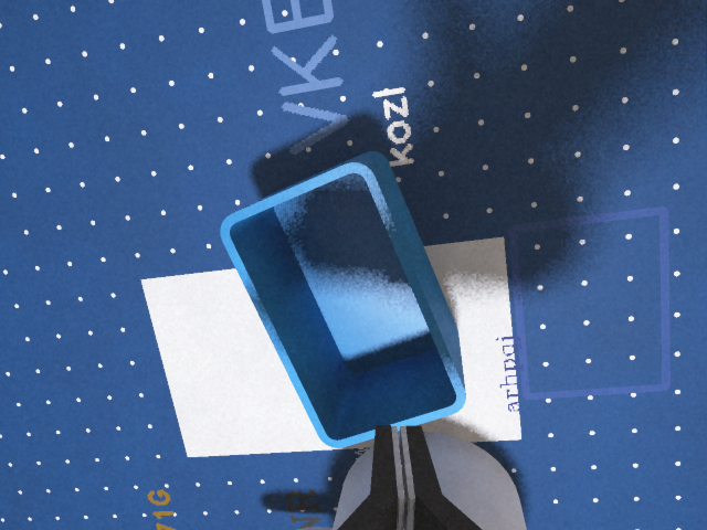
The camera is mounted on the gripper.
[request] which one closer to camera, the spot at x=328, y=515 or the bin near x=350, y=300?
[reply] the bin near x=350, y=300
[request] Compare the depth of the spot at x=22, y=139 and the spot at x=545, y=56; which is closer to the camera?
[reply] the spot at x=545, y=56
[request] Quick one: depth of the spot at x=232, y=427?
[reply] 27.6 cm
[request] How far from the camera would you say the spot at x=692, y=423 is?
[reply] 24.1 cm
[request] In this picture, how far from the camera is the spot at x=470, y=272?
[reply] 23.7 cm
